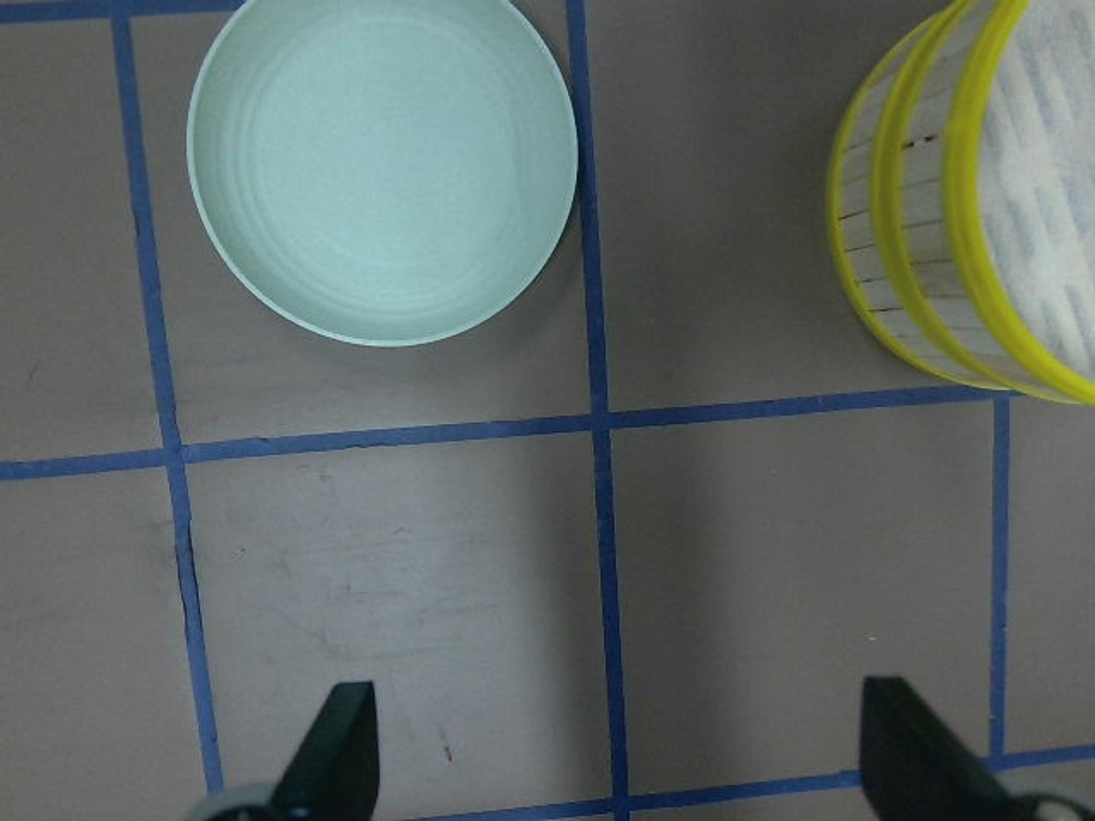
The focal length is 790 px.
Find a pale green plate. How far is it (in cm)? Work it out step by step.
Position in the image: (382, 146)
Edges: (190, 172), (575, 172)
Apparent size = 575 - 190 = 385 px
Physical size: about 19.9 cm
Distance from the camera = focal length * physical size / apparent size = 790 * 19.9 / 385 = 40.8 cm
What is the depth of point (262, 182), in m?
0.425
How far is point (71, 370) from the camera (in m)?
0.435
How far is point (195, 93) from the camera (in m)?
0.396
